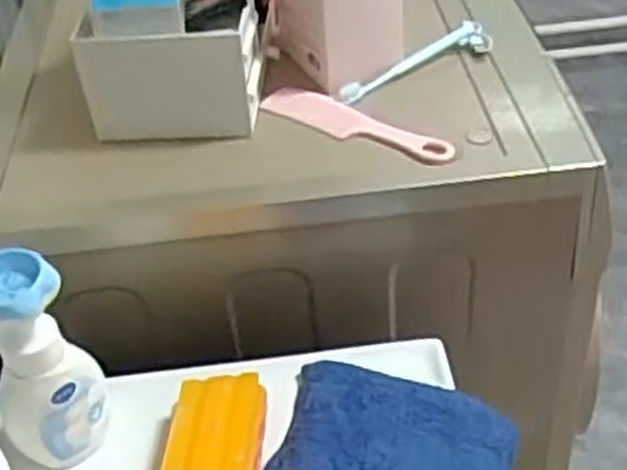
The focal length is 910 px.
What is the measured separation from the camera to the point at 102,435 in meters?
0.782

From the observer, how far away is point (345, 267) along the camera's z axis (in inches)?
35.29

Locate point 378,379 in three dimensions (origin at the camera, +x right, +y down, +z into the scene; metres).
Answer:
(0.056, 0.124, 0.777)

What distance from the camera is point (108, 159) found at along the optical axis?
2.889ft

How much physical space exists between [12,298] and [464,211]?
41.0 centimetres

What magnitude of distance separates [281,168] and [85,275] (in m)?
0.210

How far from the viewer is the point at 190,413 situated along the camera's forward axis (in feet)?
2.403

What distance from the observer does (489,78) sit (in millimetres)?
995

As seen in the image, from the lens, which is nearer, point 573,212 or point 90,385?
point 90,385

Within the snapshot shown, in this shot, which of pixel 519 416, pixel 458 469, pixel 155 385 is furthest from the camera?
pixel 519 416

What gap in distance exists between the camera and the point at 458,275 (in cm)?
91.2

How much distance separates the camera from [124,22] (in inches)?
32.55

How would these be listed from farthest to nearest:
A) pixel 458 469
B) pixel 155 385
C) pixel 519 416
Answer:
1. pixel 519 416
2. pixel 155 385
3. pixel 458 469

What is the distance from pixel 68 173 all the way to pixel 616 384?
4.698 feet

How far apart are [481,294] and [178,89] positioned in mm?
367

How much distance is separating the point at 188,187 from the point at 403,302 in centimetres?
25.3

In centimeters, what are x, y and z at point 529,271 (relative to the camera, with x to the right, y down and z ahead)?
(21.7, 3.7, 91.4)

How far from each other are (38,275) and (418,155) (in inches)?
14.86

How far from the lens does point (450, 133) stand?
0.885m

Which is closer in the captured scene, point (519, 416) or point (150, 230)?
point (150, 230)

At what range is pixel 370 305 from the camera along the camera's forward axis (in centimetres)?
93.7

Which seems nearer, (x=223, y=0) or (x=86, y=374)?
(x=86, y=374)

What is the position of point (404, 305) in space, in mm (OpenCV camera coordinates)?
(94, 73, 935)
